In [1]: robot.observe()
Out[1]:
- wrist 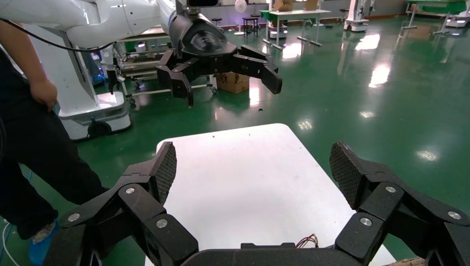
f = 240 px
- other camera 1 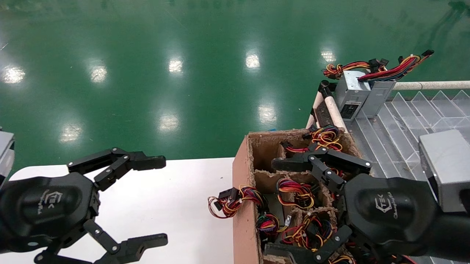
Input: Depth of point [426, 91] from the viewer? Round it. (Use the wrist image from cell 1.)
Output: That's 2.4 m.
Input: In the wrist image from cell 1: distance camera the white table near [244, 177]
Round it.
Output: The depth is 0.8 m.
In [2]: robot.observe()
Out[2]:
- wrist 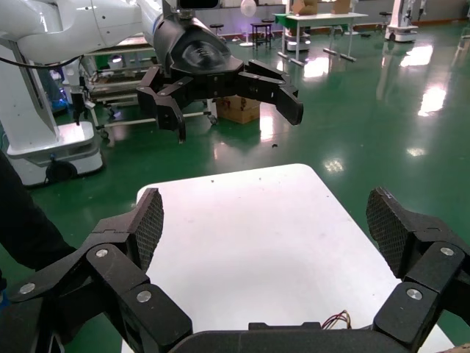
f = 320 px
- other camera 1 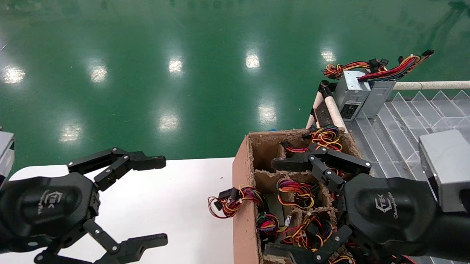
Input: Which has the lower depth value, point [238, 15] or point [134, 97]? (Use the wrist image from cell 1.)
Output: That would be point [134, 97].
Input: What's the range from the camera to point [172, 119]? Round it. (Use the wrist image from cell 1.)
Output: Its depth is about 2.2 m.
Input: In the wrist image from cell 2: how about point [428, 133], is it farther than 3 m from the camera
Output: no
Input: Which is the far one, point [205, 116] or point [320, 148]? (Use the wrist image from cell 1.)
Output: I'd go with point [205, 116].
